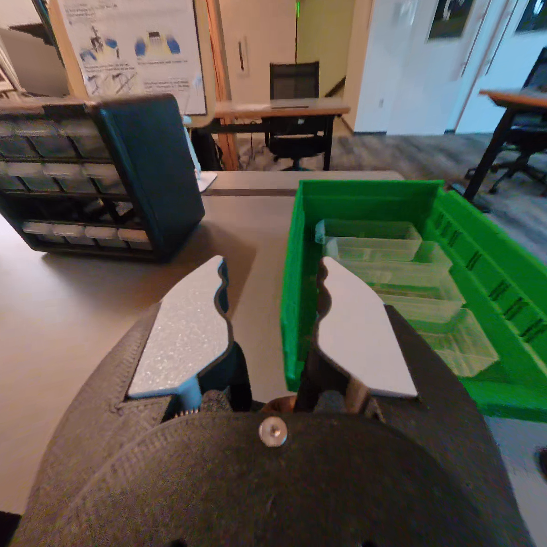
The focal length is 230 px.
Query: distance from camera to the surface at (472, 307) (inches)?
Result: 9.8 in
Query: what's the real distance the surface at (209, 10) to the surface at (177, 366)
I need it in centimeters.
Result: 301.6 cm
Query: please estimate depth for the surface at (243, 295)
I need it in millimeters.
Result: 320 mm
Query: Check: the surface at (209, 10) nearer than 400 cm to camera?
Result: yes
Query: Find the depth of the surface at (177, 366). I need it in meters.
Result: 0.067 m
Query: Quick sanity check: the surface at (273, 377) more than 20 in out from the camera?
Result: no
